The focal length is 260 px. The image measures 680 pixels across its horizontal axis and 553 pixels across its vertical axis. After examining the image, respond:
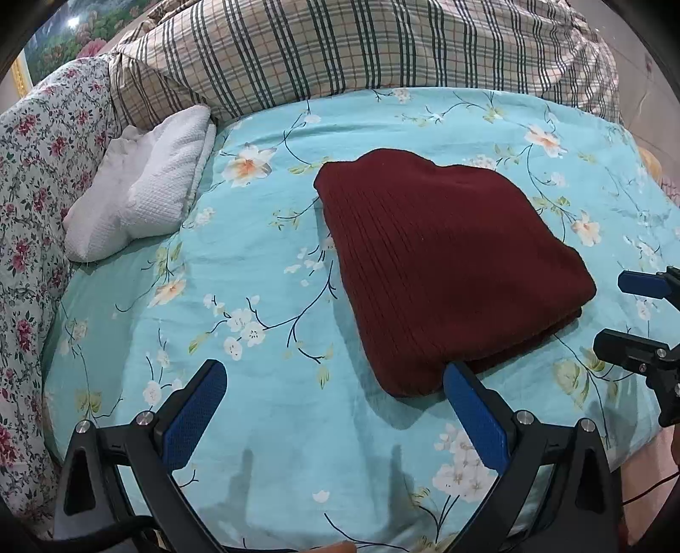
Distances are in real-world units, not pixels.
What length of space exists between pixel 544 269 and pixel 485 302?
0.082 m

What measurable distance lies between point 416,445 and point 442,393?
46 millimetres

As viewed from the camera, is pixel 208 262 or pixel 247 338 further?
pixel 208 262

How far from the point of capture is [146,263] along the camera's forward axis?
328 millimetres

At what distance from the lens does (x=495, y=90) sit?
0.383m

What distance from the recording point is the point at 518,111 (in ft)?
1.229

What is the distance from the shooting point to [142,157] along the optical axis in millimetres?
385

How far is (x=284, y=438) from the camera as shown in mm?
181

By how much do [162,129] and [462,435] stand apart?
0.694 m

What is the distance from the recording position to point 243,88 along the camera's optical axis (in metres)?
0.407

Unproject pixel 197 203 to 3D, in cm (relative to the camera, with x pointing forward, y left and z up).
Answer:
(37.0, 22.2, 13.3)

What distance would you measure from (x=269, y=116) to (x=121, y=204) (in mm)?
332

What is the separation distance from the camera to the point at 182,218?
1.171 feet

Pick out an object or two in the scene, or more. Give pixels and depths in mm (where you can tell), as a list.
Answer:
- sweater (446, 255): 176 mm
- flowered pillow (38, 170)
- plaid quilt (340, 47)
- white towel (140, 183): 320 mm

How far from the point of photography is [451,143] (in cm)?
36.6

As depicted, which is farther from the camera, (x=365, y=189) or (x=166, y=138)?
(x=166, y=138)

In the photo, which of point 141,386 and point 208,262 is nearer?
point 141,386

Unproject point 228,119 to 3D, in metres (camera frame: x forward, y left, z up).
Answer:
(0.475, 0.242, 0.379)
